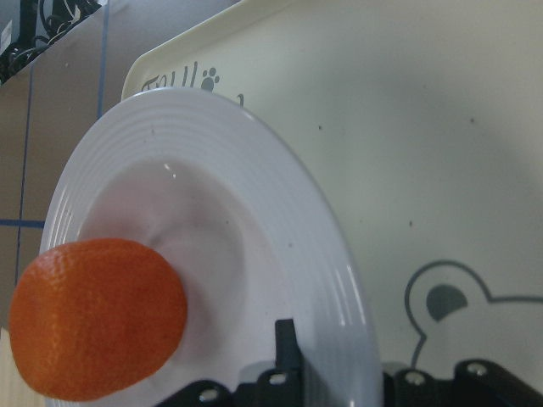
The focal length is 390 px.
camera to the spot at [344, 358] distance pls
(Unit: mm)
About 110 millimeters
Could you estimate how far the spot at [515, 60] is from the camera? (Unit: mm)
About 159 millimeters
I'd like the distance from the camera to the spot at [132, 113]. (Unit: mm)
About 170 millimeters
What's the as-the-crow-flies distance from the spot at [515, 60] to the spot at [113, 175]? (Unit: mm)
About 182 millimeters
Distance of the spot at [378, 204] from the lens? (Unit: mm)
About 194 millimeters
